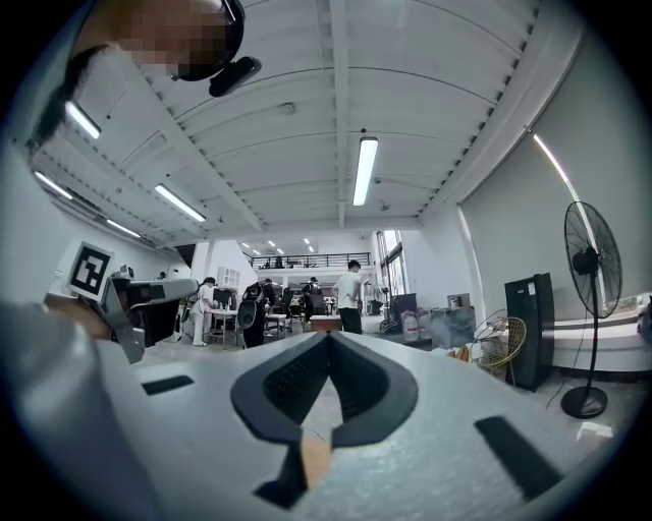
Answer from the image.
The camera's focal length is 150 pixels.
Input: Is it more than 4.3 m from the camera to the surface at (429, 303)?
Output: No.
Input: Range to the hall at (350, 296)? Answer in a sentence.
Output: The hall at (350, 296) has a depth from the camera of 2.36 m.
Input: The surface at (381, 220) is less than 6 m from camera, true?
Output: Yes.
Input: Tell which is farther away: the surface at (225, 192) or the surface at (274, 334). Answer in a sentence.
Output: Checking the surface at (225, 192) against the surface at (274, 334), the farther from the camera turns out to be the surface at (274, 334).
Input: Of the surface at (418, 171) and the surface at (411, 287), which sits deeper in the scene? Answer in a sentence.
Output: Between the surface at (418, 171) and the surface at (411, 287), the object deeper in the scene is the surface at (411, 287).
